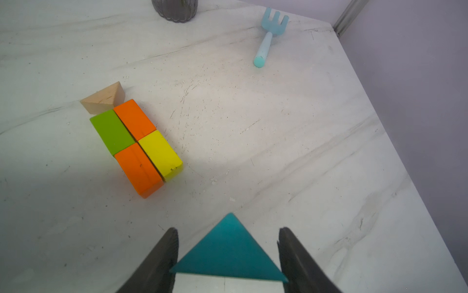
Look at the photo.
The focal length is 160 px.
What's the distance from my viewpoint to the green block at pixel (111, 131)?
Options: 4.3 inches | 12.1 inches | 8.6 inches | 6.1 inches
8.6 inches
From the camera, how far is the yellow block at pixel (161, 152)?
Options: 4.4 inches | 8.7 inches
8.7 inches
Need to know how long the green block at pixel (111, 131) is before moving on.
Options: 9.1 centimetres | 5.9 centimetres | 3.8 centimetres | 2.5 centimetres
5.9 centimetres
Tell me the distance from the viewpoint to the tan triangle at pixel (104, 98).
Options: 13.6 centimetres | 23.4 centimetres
23.4 centimetres
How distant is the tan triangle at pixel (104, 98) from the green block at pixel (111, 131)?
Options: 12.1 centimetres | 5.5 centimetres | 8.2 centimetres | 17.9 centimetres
5.5 centimetres
